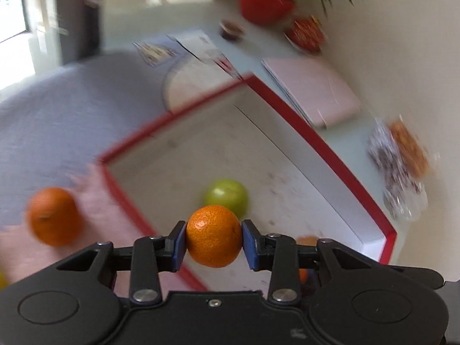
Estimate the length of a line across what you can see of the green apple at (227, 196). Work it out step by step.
True size: about 4.3 cm
Edges: (208, 189), (248, 204)
Size in pixels = sqrt((248 - 208)^2 + (204 - 189)^2) = 43 px
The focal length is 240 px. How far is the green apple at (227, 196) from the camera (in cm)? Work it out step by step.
Depth = focal length * true size / size in pixels = 240 * 4.3 / 43 = 24.0 cm
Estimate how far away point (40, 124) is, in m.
0.24
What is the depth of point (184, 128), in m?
0.27
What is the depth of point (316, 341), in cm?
4.2
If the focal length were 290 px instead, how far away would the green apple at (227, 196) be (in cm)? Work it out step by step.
Depth = focal length * true size / size in pixels = 290 * 4.3 / 43 = 29.0 cm
